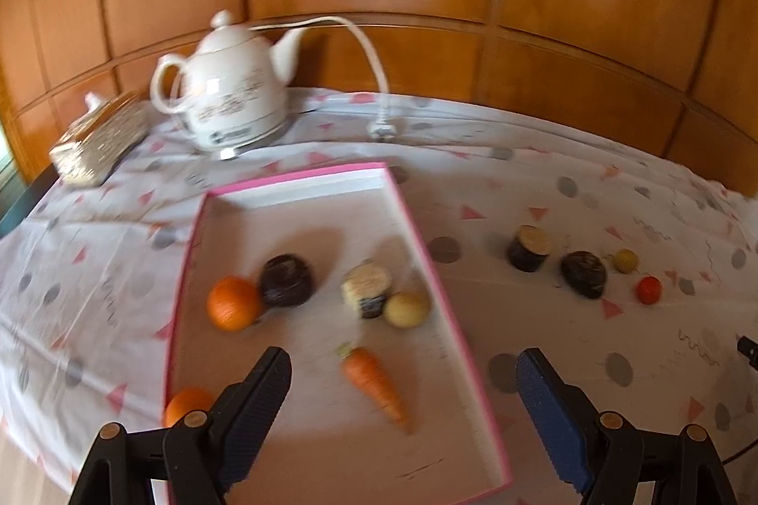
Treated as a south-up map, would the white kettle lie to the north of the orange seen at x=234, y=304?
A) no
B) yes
A
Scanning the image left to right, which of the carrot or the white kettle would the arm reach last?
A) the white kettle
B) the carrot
B
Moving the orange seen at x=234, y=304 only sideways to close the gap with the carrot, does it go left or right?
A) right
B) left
A
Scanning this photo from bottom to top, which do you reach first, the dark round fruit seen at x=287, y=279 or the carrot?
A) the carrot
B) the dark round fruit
A
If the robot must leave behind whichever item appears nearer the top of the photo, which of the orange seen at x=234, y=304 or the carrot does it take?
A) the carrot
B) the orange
A
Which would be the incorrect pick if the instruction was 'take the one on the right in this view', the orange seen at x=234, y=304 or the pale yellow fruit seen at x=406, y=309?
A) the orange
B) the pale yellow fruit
A
